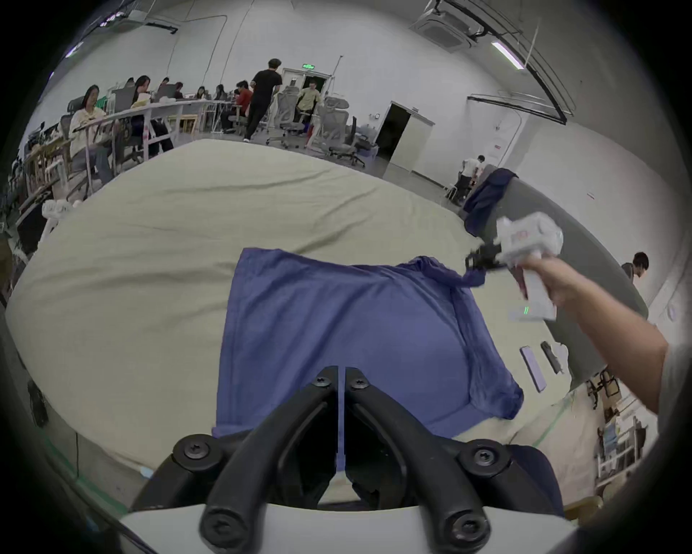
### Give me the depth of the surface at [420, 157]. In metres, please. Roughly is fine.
Roughly 6.25 m.

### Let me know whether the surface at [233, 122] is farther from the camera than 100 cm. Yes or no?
Yes.

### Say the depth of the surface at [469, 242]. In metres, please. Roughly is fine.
Roughly 1.00 m.

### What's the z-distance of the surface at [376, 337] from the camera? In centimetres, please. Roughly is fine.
Roughly 34 cm.

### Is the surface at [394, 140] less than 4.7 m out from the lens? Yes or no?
No.

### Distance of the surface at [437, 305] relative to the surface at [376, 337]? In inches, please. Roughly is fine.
Roughly 8 in.

